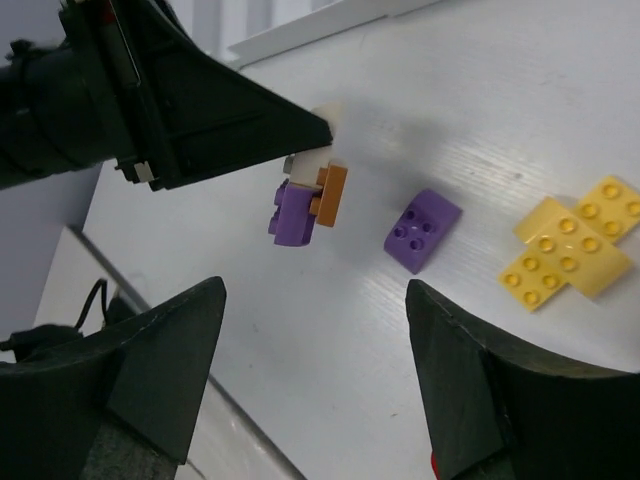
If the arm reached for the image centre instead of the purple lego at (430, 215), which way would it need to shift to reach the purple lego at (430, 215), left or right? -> Right.
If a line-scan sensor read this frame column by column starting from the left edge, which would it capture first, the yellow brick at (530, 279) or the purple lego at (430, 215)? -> The purple lego.
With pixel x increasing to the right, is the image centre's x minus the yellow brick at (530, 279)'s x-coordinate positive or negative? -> Negative.
